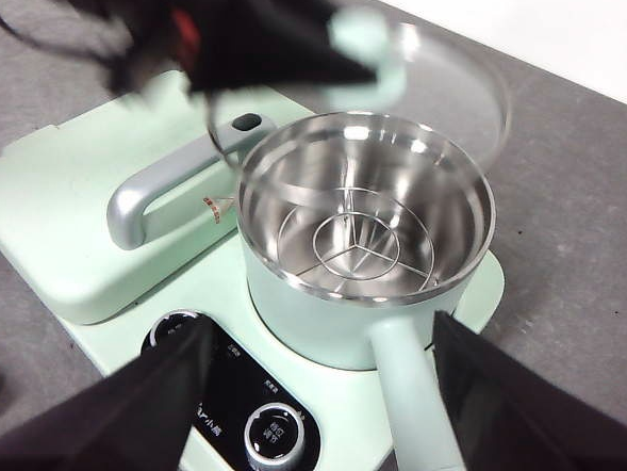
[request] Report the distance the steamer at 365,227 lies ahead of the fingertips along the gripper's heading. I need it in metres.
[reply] 0.211 metres
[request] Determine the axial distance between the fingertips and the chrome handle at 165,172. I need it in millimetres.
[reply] 197 millimetres
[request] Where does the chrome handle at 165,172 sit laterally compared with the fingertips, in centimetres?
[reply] left 10.2 centimetres
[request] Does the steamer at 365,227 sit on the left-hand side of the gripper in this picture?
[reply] no
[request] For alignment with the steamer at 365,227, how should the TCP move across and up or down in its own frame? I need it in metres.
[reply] right 0.031 metres; down 0.061 metres
